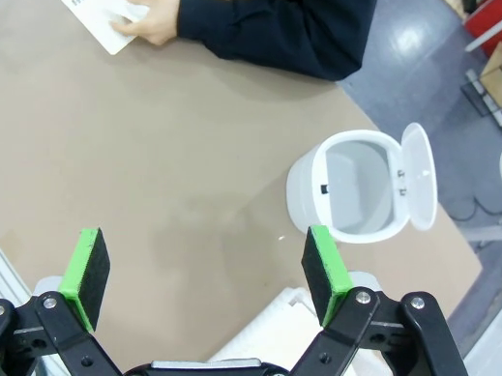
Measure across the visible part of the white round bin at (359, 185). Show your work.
True size ≈ 13.3 cm
Edges: (354, 130), (367, 243)
Apparent size = √((367 − 354)² + (243 − 130)²) = 114 px
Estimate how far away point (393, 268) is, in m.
0.508
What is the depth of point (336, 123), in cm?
54.3
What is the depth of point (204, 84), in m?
0.539
